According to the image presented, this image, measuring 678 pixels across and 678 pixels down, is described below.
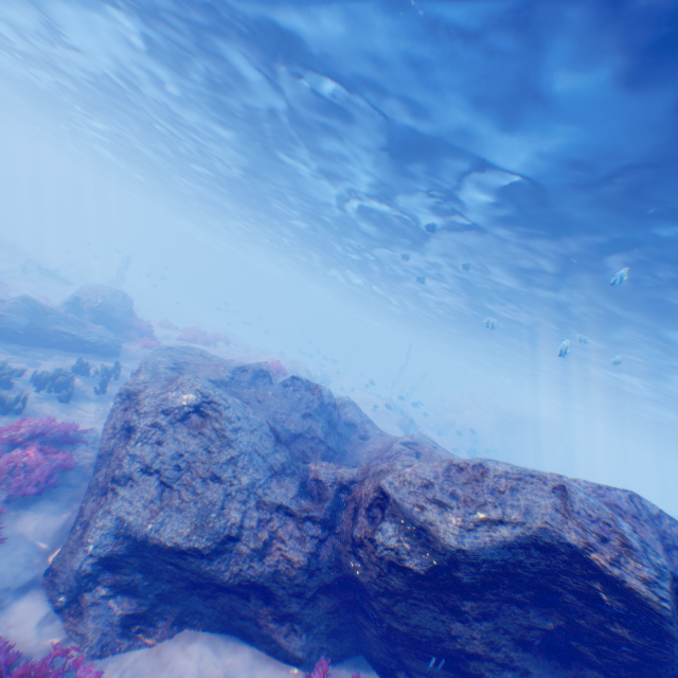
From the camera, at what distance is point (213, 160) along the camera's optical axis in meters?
22.0

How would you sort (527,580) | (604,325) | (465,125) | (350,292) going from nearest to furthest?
(527,580) → (465,125) → (604,325) → (350,292)

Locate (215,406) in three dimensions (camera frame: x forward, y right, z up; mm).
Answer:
(7305, -2659, -1450)

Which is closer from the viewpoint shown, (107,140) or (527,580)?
(527,580)

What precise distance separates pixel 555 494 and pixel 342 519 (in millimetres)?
3525

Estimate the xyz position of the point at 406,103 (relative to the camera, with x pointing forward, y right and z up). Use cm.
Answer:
(975, 193, 678)

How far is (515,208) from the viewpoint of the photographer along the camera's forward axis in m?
11.9

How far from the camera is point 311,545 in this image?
18.8ft

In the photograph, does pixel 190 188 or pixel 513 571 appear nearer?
pixel 513 571

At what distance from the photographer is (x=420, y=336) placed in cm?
5319

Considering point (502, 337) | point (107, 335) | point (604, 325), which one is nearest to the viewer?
point (107, 335)

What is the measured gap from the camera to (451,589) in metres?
4.68

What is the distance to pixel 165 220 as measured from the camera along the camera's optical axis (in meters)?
70.2

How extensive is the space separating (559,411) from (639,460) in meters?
32.6

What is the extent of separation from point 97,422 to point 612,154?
1651 cm

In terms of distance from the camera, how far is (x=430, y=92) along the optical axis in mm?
9008

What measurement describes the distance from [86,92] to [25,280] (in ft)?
46.5

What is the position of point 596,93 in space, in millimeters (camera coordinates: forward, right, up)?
(7062, 5374, 5109)

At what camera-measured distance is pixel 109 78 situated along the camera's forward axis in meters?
17.7

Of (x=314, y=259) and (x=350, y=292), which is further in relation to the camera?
(x=350, y=292)

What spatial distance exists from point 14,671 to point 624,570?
7.40 m

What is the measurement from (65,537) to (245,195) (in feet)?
80.7

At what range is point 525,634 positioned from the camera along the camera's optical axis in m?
4.61
